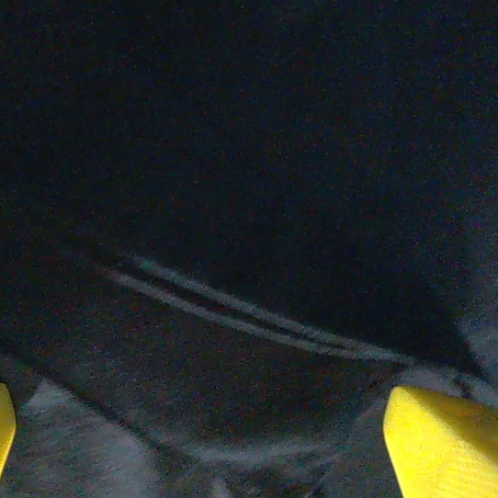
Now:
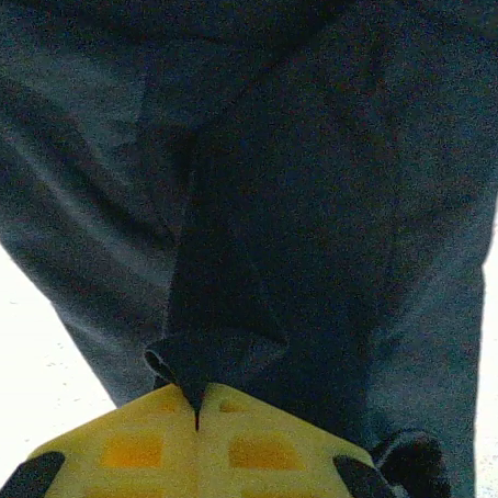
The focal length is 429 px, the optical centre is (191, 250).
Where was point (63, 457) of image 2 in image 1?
on the gripper
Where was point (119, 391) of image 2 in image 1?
out of view
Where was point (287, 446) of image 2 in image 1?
on the gripper
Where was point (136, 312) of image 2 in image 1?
out of view
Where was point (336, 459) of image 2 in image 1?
on the gripper
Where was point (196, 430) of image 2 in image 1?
on the gripper
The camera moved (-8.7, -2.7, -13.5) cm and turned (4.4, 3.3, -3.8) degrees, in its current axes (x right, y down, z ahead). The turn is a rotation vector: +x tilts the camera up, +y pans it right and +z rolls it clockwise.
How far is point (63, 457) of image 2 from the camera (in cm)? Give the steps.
In image 1: it moves with the camera, so can't triangulate
Estimated depth ≈ 6.2 cm
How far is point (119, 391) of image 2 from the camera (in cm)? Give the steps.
In image 1: out of view, so can't triangulate
Estimated depth ≈ 21.1 cm
